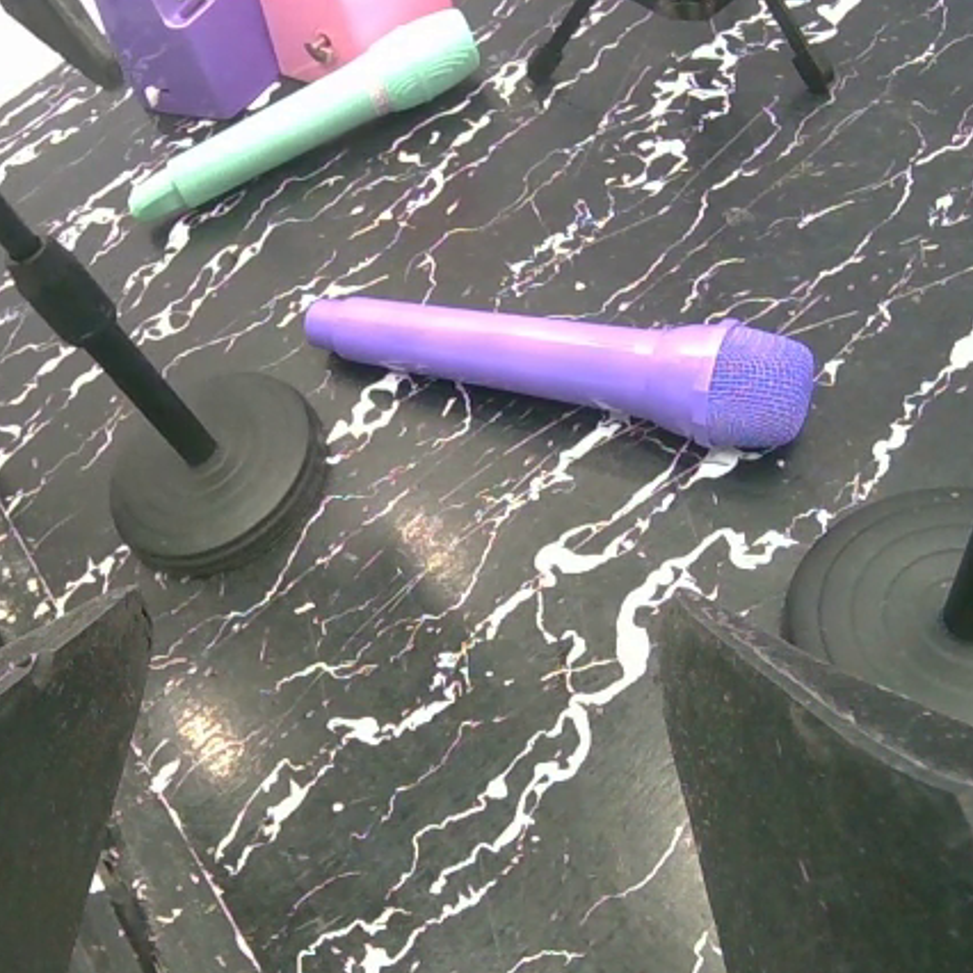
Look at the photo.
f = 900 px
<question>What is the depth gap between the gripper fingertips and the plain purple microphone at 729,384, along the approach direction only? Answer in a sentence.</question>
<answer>The forward distance from the fingertips along the tool axis to the plain purple microphone at 729,384 is 15.8 centimeters.</answer>
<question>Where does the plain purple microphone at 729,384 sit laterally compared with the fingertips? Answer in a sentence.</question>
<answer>In the left-right direction, the plain purple microphone at 729,384 is displaced from the claw by 11.8 centimeters right.</answer>
